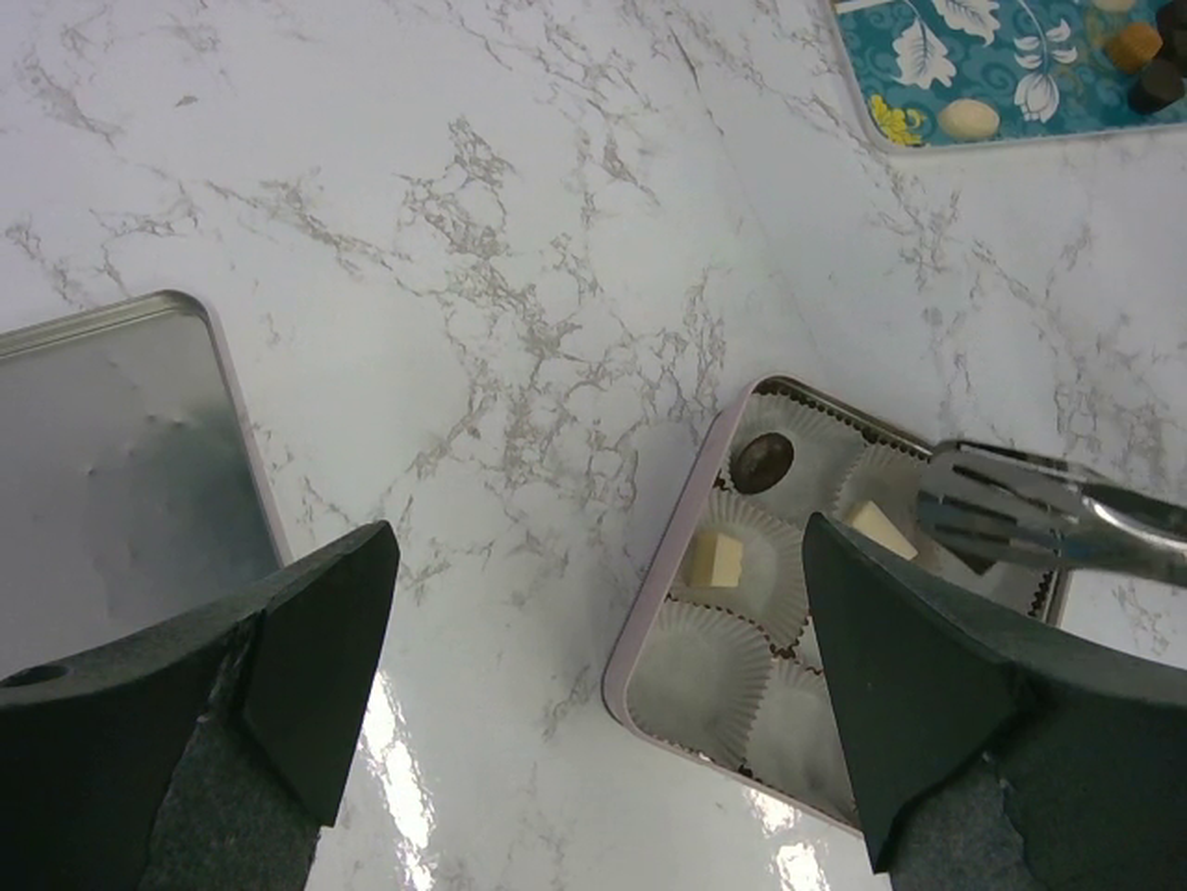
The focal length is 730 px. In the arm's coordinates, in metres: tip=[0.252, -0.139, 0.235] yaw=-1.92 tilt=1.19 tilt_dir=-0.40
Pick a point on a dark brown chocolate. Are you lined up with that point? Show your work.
Dark brown chocolate: at (765, 459)
Spot straight below the gripper: (543, 620)
Error right in the picture ~ 0.111 m
Error up in the picture ~ 0.080 m
Picture right, in the arm's axes = (cos(yaw), sin(yaw)) = (cos(-1.92), sin(-1.92)) = (-0.342, -0.940)
Picture up, in the arm's axes = (-sin(yaw), cos(yaw)) = (0.940, -0.342)
Move = error right * picture right + error up * picture up = 0.111 * (-0.342, -0.940) + 0.080 * (0.940, -0.342) = (0.037, -0.132) m
Target = tip + move = (0.252, -0.139) + (0.037, -0.132) = (0.289, -0.271) m
Length of the move = sqrt(0.037**2 + (-0.132)**2) = 0.137 m
Lined up (within 0.02 m)? 0.137 >= 0.02, so no
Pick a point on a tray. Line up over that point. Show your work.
Tray: at (134, 509)
Spot straight below the gripper: (543, 620)
Error right in the picture ~ -0.198 m
Error up in the picture ~ 0.050 m
Picture right, in the arm's axes = (cos(yaw), sin(yaw)) = (cos(-1.92), sin(-1.92)) = (-0.342, -0.940)
Picture up, in the arm's axes = (-sin(yaw), cos(yaw)) = (0.940, -0.342)
Move = error right * picture right + error up * picture up = -0.198 * (-0.342, -0.940) + 0.050 * (0.940, -0.342) = (0.115, 0.169) m
Target = tip + move = (0.252, -0.139) + (0.115, 0.169) = (0.367, 0.030) m
Length of the move = sqrt(0.115**2 + 0.169**2) = 0.204 m
Lined up to begin with (within 0.02 m)? 0.204 >= 0.02, so no
